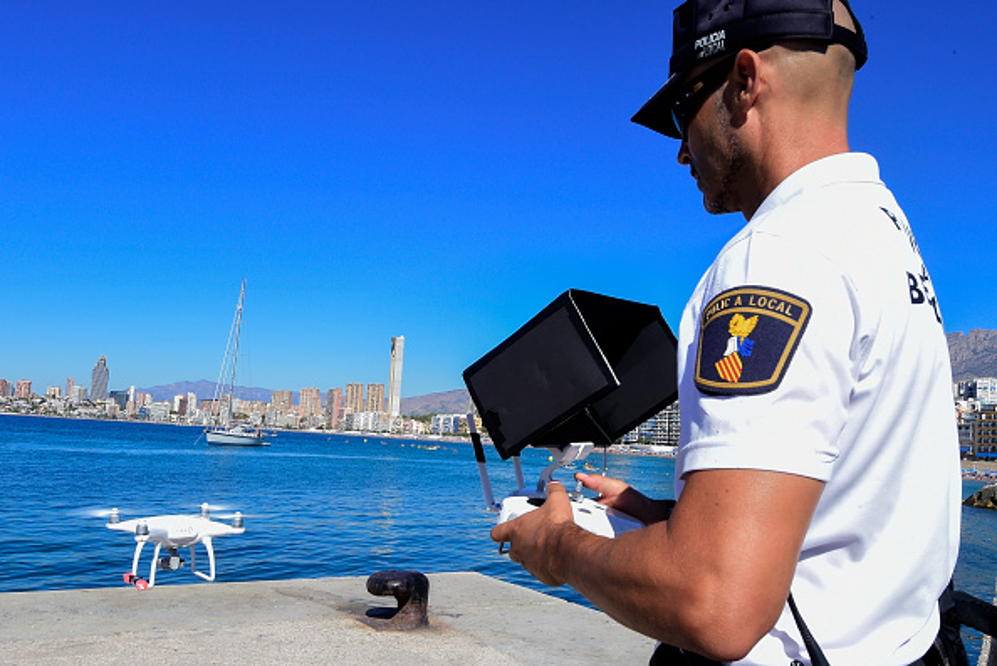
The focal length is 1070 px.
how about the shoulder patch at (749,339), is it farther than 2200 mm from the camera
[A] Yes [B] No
B
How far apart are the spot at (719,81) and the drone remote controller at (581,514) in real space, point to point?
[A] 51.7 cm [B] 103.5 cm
A
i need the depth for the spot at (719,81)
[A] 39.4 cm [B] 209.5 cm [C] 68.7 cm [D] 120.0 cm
D
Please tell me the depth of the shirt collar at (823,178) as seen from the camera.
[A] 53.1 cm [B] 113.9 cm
B
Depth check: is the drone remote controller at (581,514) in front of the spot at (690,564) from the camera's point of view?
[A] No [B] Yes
A
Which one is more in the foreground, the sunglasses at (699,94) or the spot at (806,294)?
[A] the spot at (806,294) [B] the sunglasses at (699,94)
A
